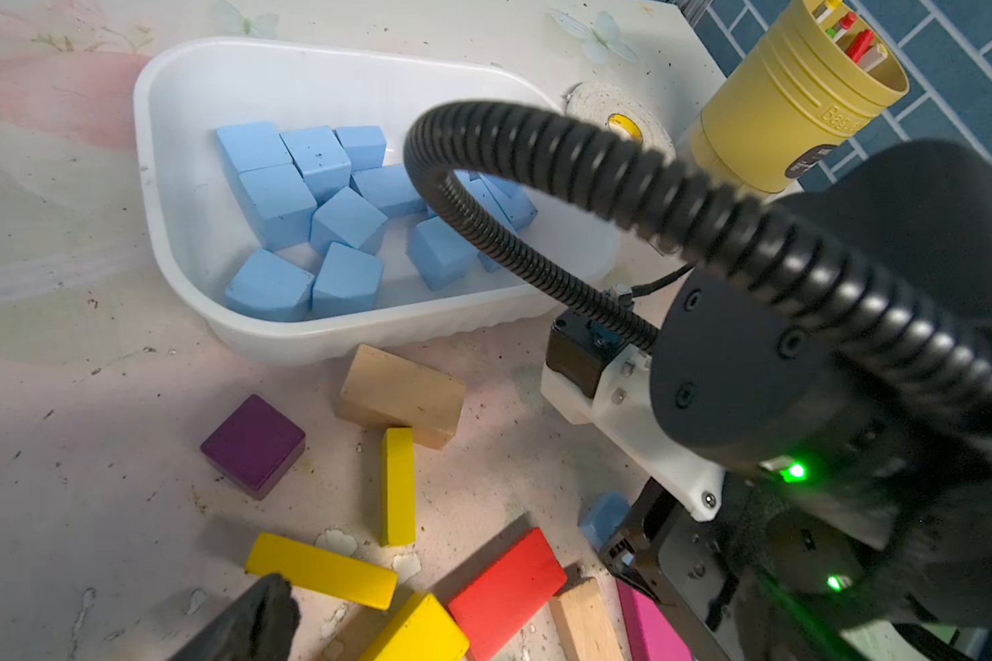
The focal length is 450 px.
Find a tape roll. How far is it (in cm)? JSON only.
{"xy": [601, 103], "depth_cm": 45.6}
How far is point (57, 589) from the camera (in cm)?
17.3
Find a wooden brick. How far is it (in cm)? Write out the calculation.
Position in the image: (394, 393)
Endpoints: (346, 378), (458, 419)
Size in pixels = sqrt((458 - 346)^2 + (419 - 378)^2) = 119 px
Physical size ≈ 5.8 cm
Depth = focal length * physical size / size in pixels = 450 * 5.8 / 119 = 21.9 cm
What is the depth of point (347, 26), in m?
0.369
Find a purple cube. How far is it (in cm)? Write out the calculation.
Position in the image: (254, 446)
Endpoints: (225, 421), (286, 471)
Size in pixels = sqrt((286 - 225)^2 + (471 - 421)^2) = 79 px
Physical size ≈ 3.2 cm
Depth = focal length * physical size / size in pixels = 450 * 3.2 / 79 = 18.2 cm
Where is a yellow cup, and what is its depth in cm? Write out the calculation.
Position in the image: (799, 98)
Endpoints: (741, 63), (840, 144)
Size in pixels = sqrt((840 - 741)^2 + (144 - 63)^2) = 128 px
Physical size ≈ 10.6 cm
Depth = focal length * physical size / size in pixels = 450 * 10.6 / 128 = 37.3 cm
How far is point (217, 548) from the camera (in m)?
0.197
